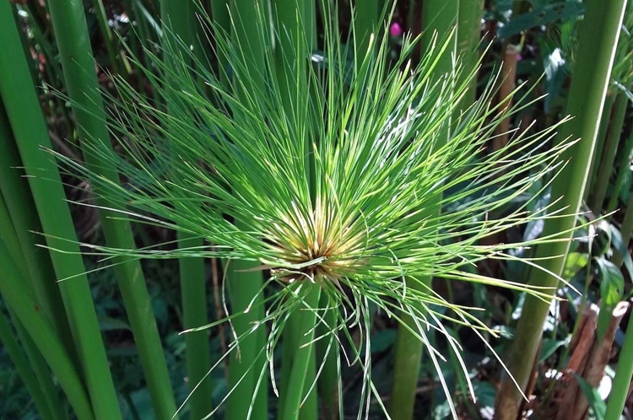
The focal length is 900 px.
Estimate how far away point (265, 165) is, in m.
0.853
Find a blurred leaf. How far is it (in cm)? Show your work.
Pixel: (610, 282)
Opposite edges: (604, 258), (614, 305)
Span in the image = √((614 - 604)² + (305 - 258)²) = 48 px
True span ≈ 6.0 cm
Depth = focal length × true span / span in the image = 900 × 6.0 / 48 = 112.5 cm
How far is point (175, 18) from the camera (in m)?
0.972
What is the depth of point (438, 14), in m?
0.948
